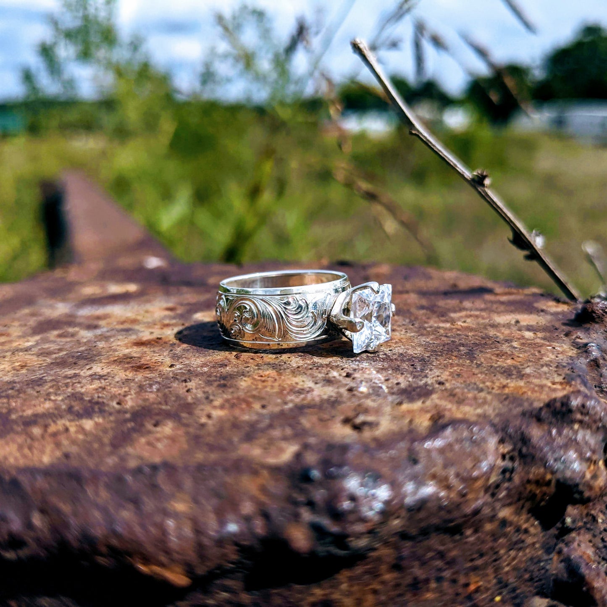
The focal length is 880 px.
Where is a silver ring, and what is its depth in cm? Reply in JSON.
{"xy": [303, 309], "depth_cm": 14.3}
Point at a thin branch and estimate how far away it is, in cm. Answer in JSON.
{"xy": [466, 175], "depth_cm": 14.8}
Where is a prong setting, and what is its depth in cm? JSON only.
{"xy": [364, 315], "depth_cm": 14.0}
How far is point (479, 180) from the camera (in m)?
0.146
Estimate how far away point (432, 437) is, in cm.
11.5
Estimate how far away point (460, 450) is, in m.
0.115
